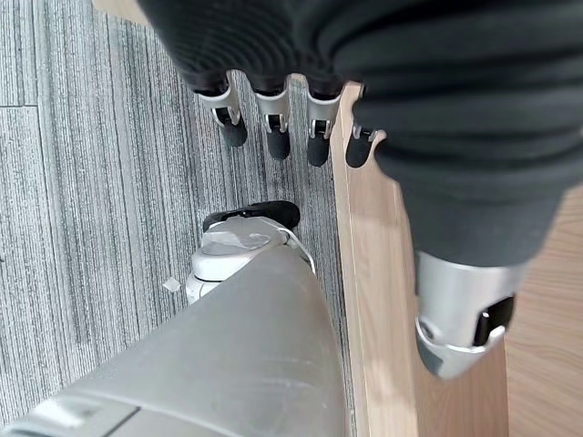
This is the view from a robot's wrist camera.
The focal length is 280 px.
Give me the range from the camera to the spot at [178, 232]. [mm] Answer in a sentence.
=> Relative to the camera, the spot at [178, 232] sits at a depth of 547 mm.
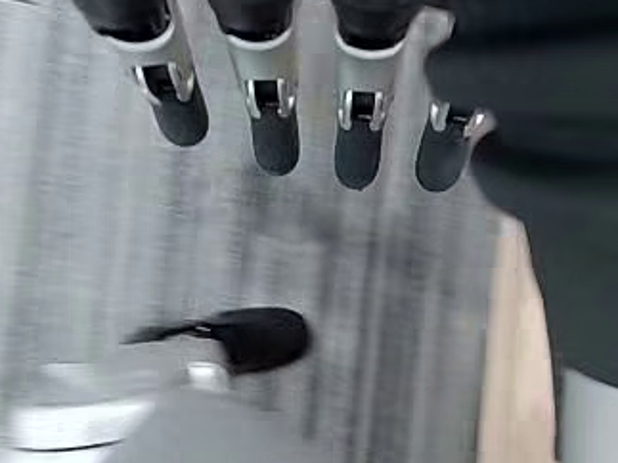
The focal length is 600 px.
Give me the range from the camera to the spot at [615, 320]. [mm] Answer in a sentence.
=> Relative to the camera, the spot at [615, 320] sits at a depth of 63 mm.
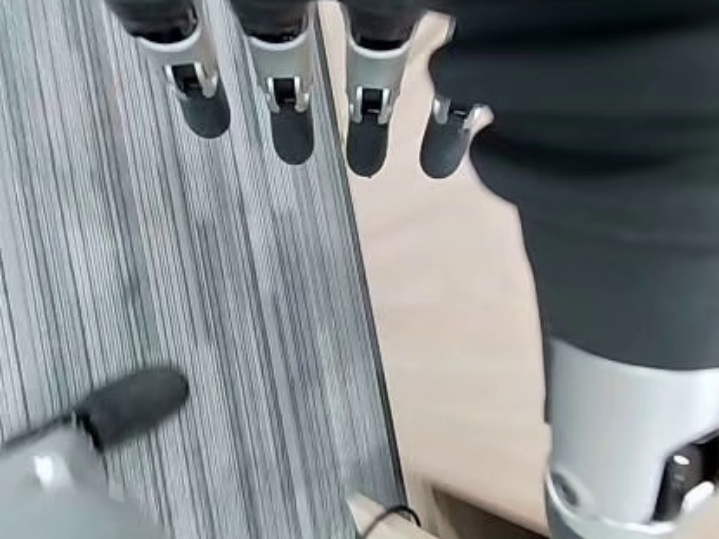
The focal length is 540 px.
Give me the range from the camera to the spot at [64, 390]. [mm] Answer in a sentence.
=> Relative to the camera, the spot at [64, 390] sits at a depth of 549 mm.
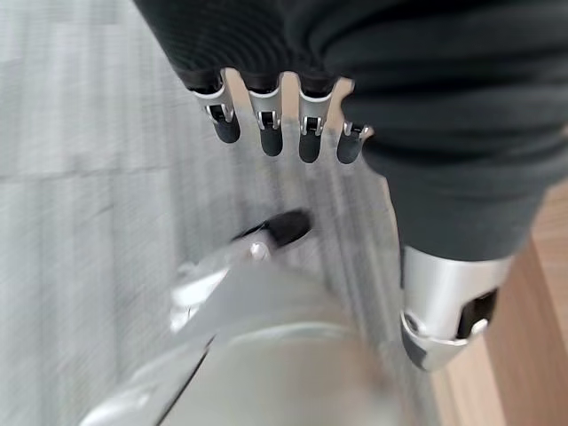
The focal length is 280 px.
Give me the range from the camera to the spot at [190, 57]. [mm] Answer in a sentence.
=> Relative to the camera, the spot at [190, 57] sits at a depth of 83 mm.
